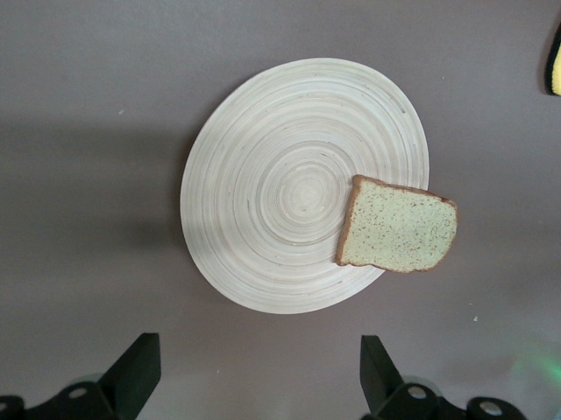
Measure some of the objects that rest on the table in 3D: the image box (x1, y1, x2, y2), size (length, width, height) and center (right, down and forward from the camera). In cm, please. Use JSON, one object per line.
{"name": "round white wooden plate", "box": [181, 59, 429, 314], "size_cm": [28.9, 26.9, 3.9], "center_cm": [2.7, -1.6, 39.0]}

